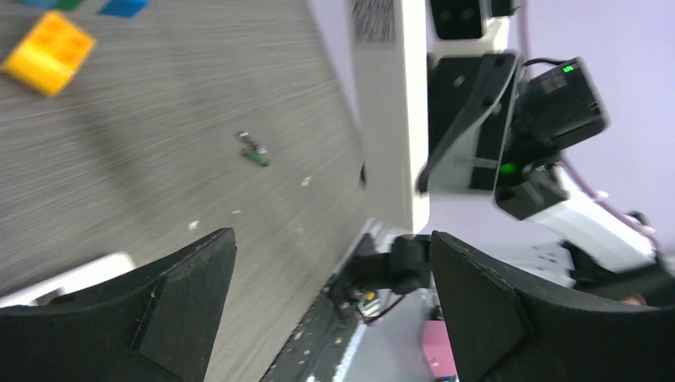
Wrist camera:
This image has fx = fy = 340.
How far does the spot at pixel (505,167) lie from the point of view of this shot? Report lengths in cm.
34.7 cm.
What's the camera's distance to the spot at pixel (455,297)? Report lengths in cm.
11.4 cm.
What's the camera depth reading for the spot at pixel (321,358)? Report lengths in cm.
48.6 cm.
